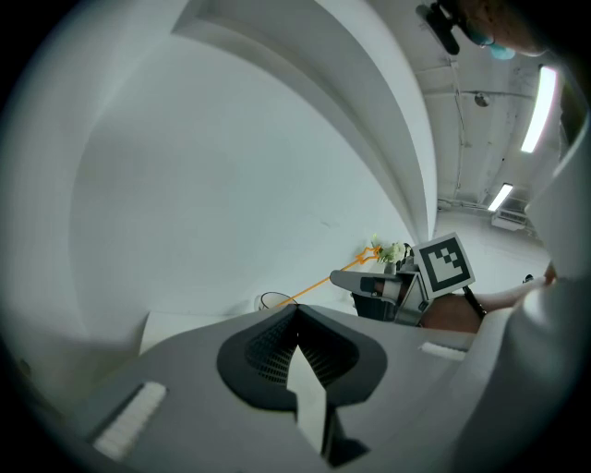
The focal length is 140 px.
Question: What's the camera's distance to pixel x=315, y=357? Measure in millimeters. Return JSON.
Answer: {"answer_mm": 80}

Question: Of the two, pixel x=320, y=159 and pixel x=385, y=249, which is closest to the camera? Return JSON.
Answer: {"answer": "pixel x=320, y=159"}

Question: How far back from the lens is pixel x=272, y=352? Measure in millimeters. Return JSON.
Answer: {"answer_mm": 72}

Question: what depth is pixel x=276, y=109 at
Measure in millimeters. Return JSON.
Answer: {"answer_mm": 247}

Question: Please tell me whether pixel x=410, y=231 or pixel x=309, y=281 is farther from the camera. Return JSON.
Answer: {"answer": "pixel x=410, y=231"}

